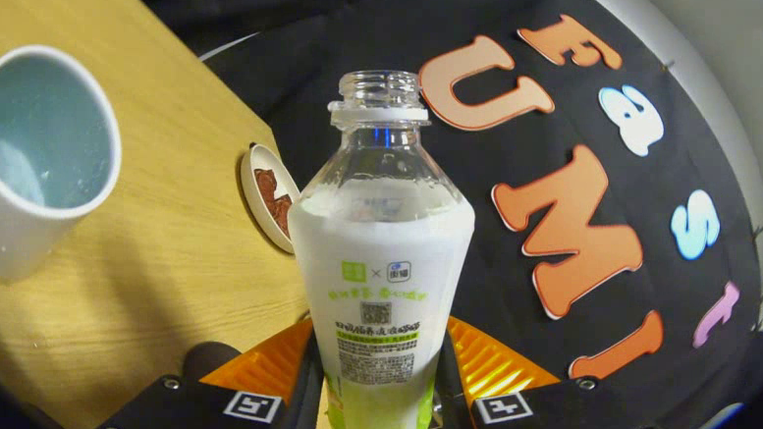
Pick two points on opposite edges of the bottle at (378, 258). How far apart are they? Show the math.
Actual size ≈ 5.0 cm
Edges: (291, 238), (459, 277)
Size in the image = √((459 − 291)² + (277 − 238)²) = 172 px
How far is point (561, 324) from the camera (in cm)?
50.4
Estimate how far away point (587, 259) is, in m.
0.54
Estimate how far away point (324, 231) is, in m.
0.08
